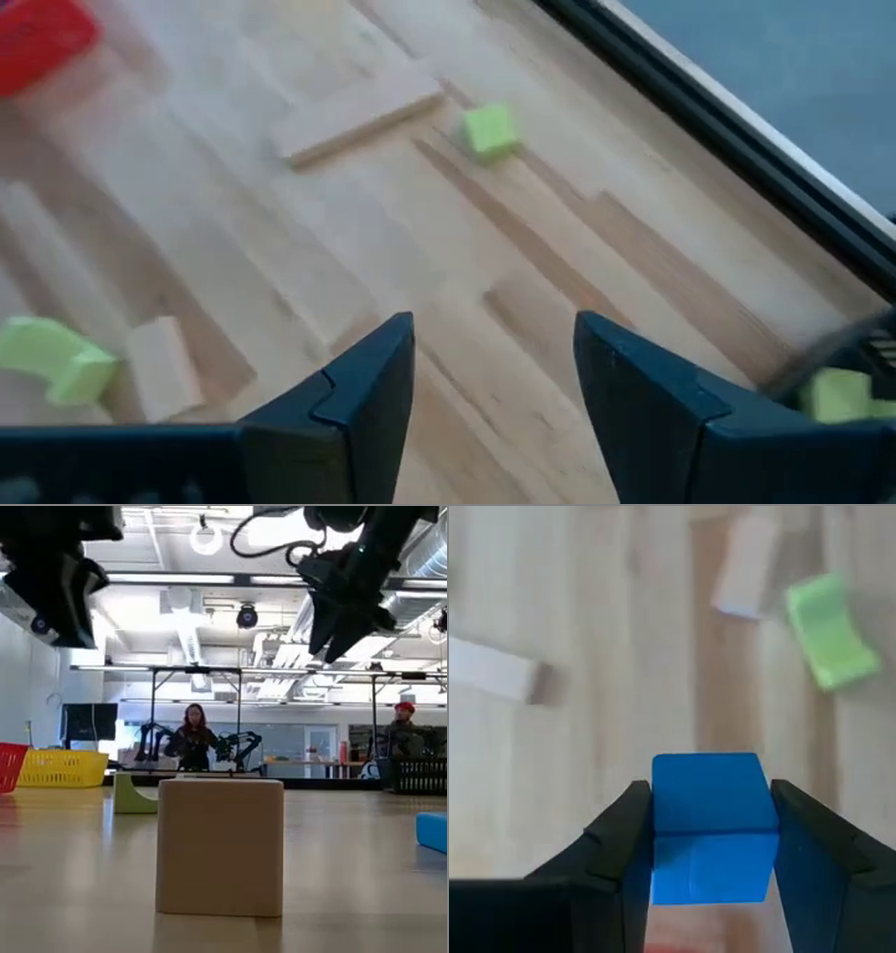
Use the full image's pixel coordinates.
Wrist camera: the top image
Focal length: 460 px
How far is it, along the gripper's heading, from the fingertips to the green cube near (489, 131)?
21.6 cm
